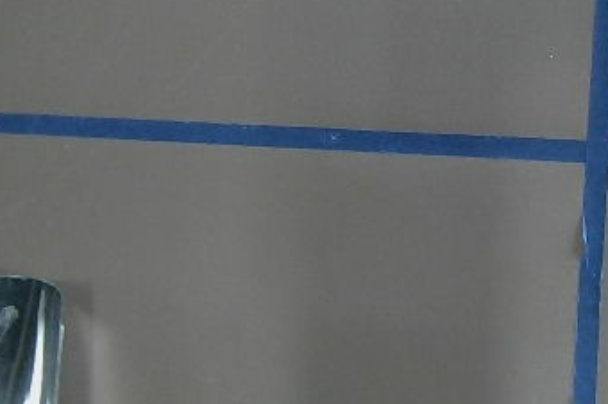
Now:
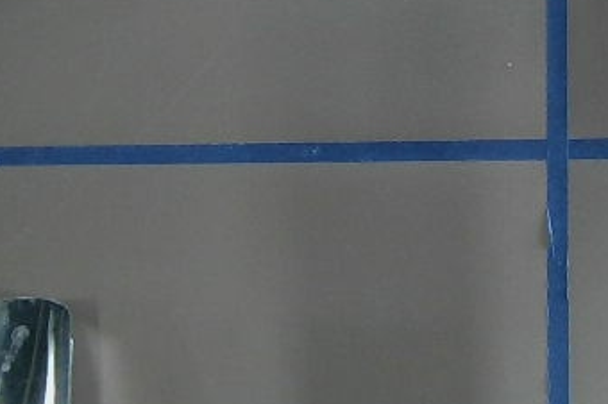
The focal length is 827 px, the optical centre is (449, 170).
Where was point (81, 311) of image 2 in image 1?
[75, 295]
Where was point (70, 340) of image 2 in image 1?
[61, 325]
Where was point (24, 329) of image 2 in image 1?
[12, 310]
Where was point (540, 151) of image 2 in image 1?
[580, 152]
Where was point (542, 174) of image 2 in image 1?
[580, 178]
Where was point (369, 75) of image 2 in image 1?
[398, 59]
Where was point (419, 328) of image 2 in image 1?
[436, 335]
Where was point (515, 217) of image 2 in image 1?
[548, 222]
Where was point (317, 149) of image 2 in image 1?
[337, 135]
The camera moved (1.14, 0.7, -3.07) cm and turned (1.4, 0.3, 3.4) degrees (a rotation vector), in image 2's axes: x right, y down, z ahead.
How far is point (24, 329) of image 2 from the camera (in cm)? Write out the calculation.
Match in image 1: (12, 310)
Lens distortion: small
Without the rotation = (12, 310) rotated by (-1.4, -0.3, -3.4) degrees = (14, 357)
Shift in y = 357 − 329 = 28 px
Pixels from centre = 357 − 170 = 187 px
Depth = (focal length × move down − pixels from centre × move ahead) ÷ shift = (827 × 0.7 − 187 × (-3.07)) ÷ 28 = (578.9 − (-574.09)) ÷ 28 = 1152.99 ÷ 28 = 41.2 cm
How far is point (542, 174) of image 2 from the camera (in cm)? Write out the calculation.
Match in image 1: (580, 178)
Lens distortion: small
Without the rotation = (580, 178) rotated by (-1.4, -0.3, -3.4) degrees = (576, 191)
Shift in x = 576 − 542 = 34 px
Pixels from centre = 576 − 449 = 127 px
Depth = (focal length × move right − pixels from centre × move ahead) ÷ shift = (827 × 1.14 − 127 × (-3.07)) ÷ 34 = (942.78 − (-389.89)) ÷ 34 = 1332.67 ÷ 34 = 39.2 cm
